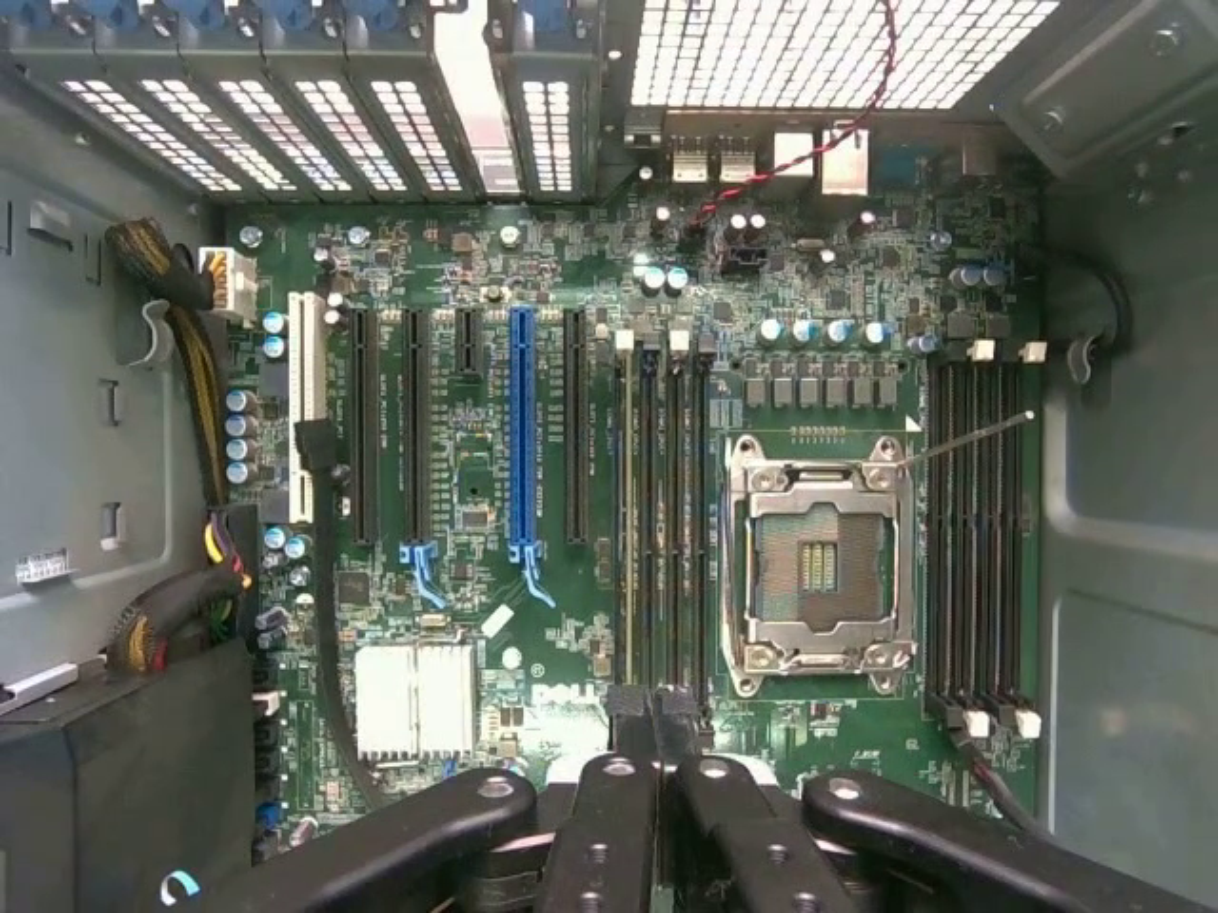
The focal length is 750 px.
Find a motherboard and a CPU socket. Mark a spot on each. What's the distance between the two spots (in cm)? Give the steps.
Motherboard: pixel (636, 419), depth: about 29.5 cm
CPU socket: pixel (819, 531), depth: about 29.6 cm
Difference in the image plane: about 8.5 cm
Depth difference = 29.6 - 29.5 = 0.1 cm
Total distance = sqrt(difference in the image plane^2 + depth difference^2) = sqrt(8.5^2 + 0.1^2) = 8.5 cm
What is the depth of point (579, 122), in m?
0.22
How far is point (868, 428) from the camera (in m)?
0.30
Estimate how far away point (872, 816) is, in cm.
9.3
